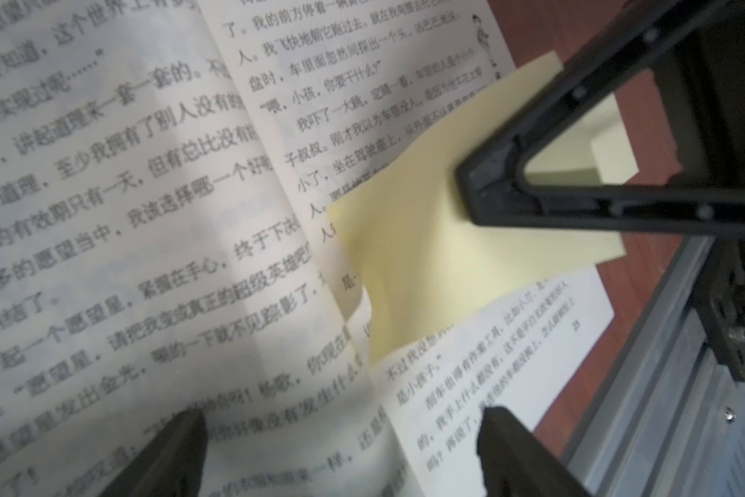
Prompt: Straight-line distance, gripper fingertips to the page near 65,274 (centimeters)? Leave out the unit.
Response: 7.5

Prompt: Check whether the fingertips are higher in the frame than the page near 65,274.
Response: no

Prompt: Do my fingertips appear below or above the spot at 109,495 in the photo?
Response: above

